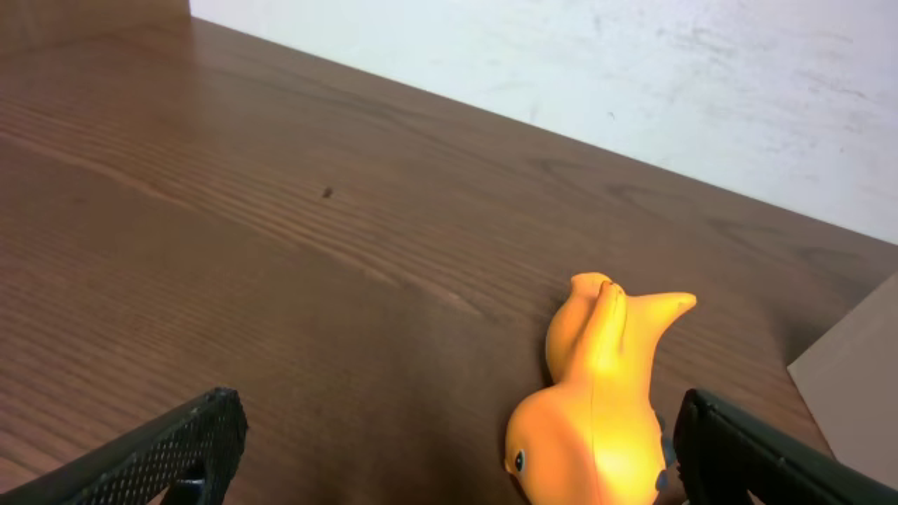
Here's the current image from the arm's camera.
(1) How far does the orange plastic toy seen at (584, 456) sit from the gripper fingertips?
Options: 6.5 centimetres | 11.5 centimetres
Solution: 11.5 centimetres
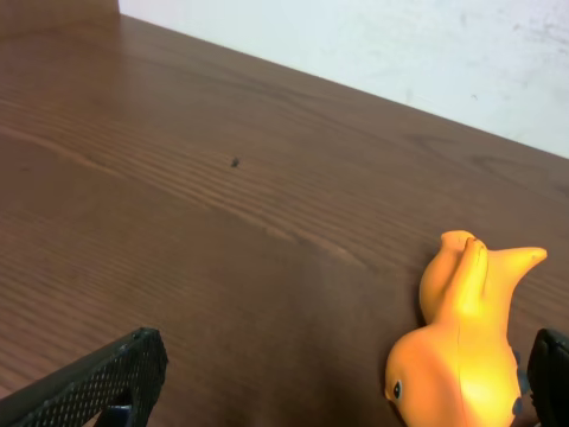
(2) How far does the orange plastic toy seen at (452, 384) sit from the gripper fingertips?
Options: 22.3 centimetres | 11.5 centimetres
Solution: 11.5 centimetres
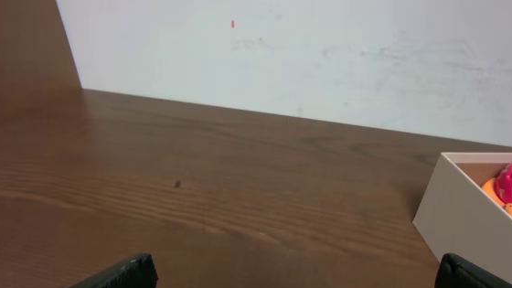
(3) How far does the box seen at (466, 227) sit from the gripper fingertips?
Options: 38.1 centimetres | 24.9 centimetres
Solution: 24.9 centimetres
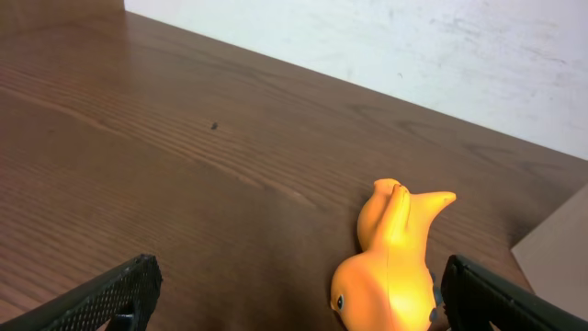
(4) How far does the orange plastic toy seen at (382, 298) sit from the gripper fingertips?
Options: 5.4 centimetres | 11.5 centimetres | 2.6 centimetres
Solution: 11.5 centimetres
